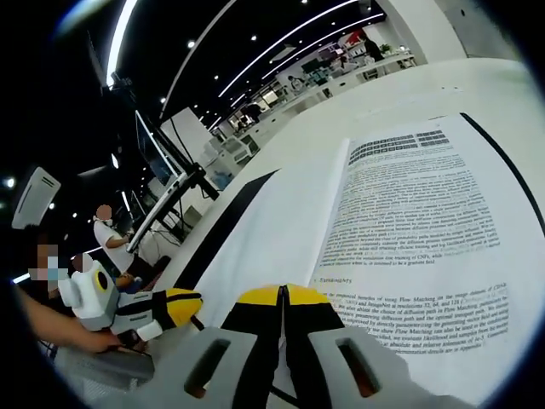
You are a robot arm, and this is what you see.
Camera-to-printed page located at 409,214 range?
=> 4.1 inches
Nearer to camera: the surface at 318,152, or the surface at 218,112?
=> The surface at 318,152
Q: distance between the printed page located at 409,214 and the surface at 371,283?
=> 2.2 inches
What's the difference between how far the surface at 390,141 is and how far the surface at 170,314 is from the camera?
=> 1.0 inches
